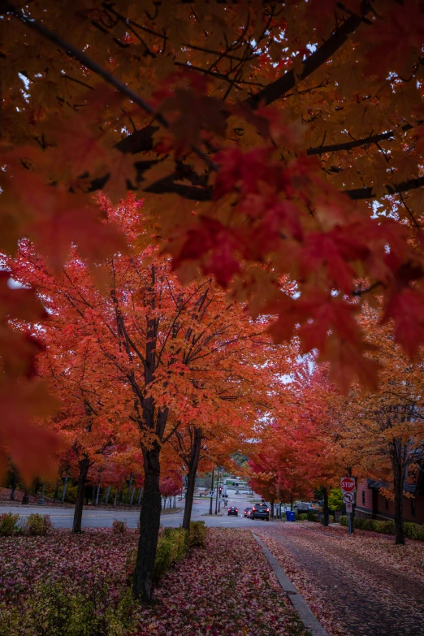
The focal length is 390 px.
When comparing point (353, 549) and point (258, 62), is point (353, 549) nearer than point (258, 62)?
No

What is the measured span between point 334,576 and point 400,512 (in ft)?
29.0

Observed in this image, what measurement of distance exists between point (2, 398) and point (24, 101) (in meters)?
2.89

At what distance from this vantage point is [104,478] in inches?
1153

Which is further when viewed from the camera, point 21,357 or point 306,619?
point 306,619

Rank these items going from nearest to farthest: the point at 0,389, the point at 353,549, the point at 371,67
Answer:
1. the point at 0,389
2. the point at 371,67
3. the point at 353,549

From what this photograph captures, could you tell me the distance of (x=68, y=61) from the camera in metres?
3.02

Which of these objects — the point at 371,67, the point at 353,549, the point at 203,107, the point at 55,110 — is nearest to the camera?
the point at 203,107

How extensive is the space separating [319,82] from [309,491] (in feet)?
123

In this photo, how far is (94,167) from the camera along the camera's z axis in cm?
156

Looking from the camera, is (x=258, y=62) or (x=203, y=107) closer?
(x=203, y=107)

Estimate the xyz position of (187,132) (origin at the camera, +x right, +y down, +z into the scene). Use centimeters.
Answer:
(-9, -64, 136)

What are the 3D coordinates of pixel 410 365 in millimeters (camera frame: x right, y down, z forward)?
(5986, 1420, 11758)

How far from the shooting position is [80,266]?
7.68 meters

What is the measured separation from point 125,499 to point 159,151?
5185 cm

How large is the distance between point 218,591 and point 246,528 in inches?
830

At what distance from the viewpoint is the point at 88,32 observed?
2746 mm

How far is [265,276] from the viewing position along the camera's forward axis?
2406 mm

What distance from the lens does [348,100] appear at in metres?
3.49

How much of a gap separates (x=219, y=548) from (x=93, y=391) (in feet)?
29.8

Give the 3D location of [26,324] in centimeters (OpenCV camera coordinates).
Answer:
(-364, 13, 764)

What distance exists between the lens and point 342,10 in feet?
8.02

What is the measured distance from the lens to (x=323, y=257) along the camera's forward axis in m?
1.50
